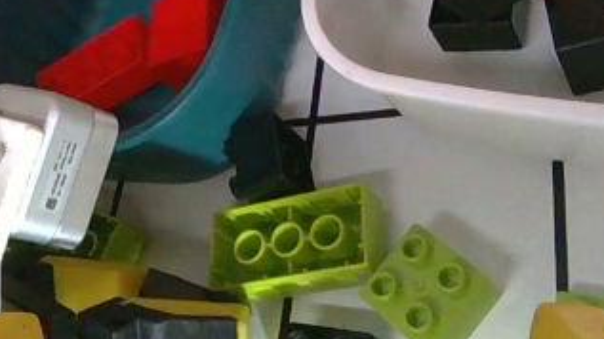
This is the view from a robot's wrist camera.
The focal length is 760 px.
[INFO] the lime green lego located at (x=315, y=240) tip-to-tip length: 67 millimeters
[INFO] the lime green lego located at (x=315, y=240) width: 35 millimeters
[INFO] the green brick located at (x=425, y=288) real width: 35 millimeters
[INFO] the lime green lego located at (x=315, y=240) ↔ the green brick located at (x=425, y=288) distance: 44 millimeters
